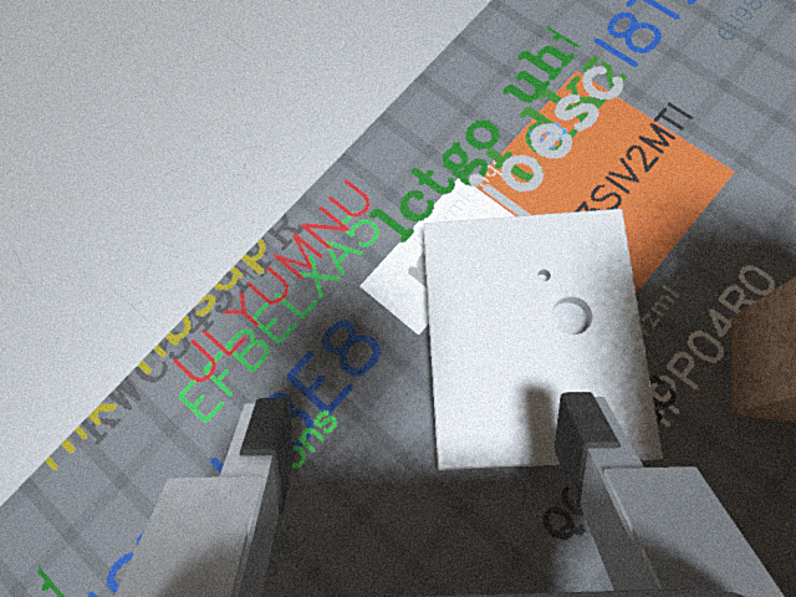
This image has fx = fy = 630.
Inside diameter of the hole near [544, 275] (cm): 0.5 centimeters
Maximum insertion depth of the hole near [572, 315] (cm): 0.8 centimeters
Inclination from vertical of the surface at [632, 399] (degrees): 90°
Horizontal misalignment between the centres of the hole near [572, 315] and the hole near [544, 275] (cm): 1.8 centimeters
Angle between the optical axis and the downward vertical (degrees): 18°
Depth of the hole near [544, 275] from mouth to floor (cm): 0.6 centimeters
